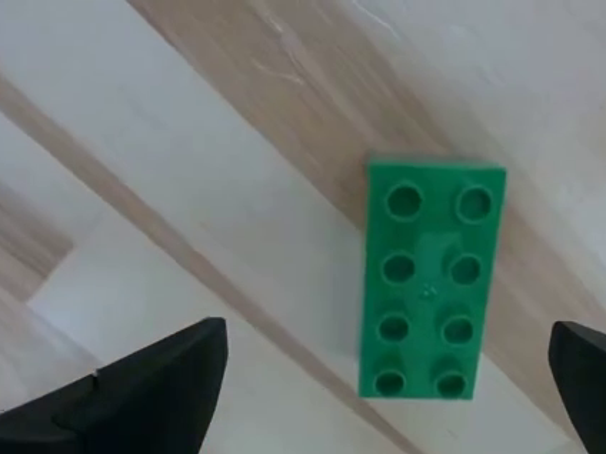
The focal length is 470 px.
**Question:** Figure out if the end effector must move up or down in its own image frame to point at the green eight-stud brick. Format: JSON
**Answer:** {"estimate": "up"}

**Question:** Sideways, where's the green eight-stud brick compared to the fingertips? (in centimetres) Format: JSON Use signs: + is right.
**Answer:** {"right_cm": 0.9}

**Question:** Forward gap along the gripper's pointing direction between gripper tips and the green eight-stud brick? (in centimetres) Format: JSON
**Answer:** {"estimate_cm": 0.8}

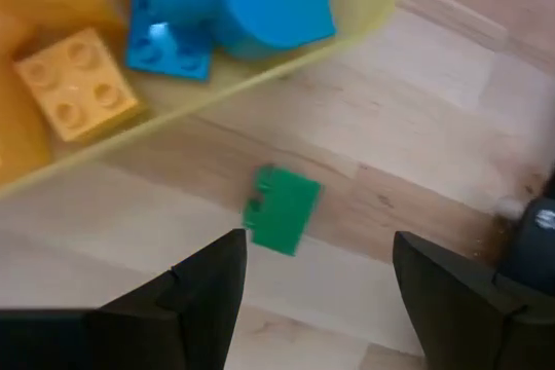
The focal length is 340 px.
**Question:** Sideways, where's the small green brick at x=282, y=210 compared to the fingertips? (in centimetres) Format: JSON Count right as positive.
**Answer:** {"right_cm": -1.4}

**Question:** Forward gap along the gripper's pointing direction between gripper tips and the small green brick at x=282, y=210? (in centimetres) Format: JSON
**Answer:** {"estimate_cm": 2.5}

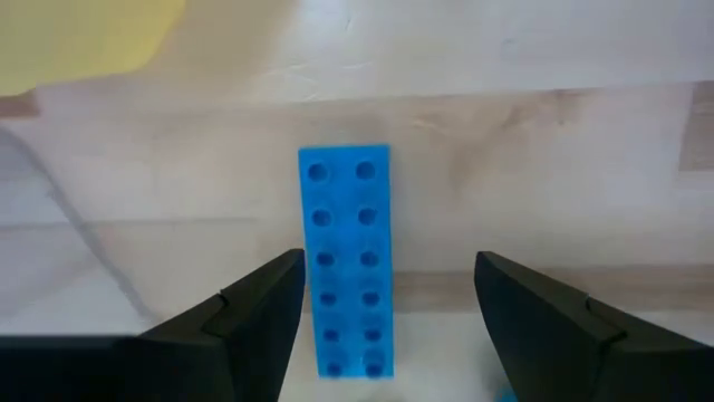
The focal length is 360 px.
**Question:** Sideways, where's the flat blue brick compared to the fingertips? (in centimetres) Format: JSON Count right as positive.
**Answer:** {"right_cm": -1.5}

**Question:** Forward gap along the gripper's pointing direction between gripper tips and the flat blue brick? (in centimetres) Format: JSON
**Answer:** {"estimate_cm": 2.2}

